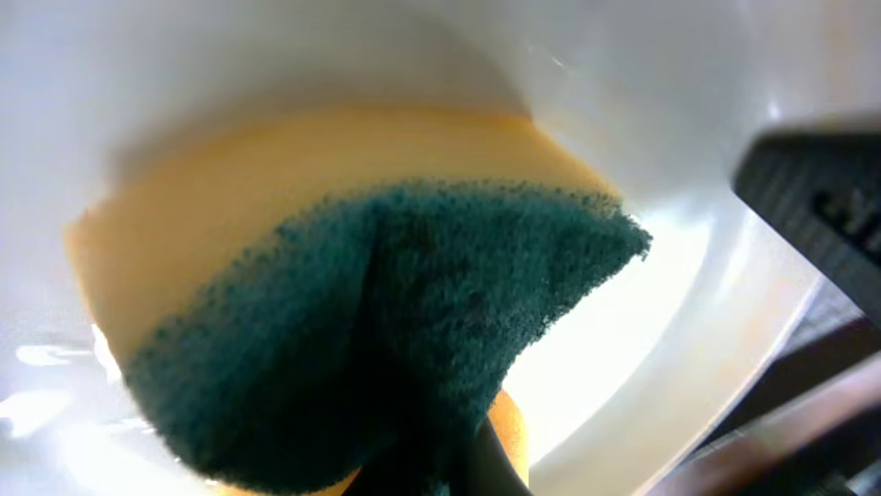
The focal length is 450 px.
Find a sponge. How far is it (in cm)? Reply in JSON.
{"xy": [344, 208], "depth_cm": 6.5}
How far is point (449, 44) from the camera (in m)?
0.071
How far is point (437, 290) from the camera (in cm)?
7.0
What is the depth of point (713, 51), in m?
0.089
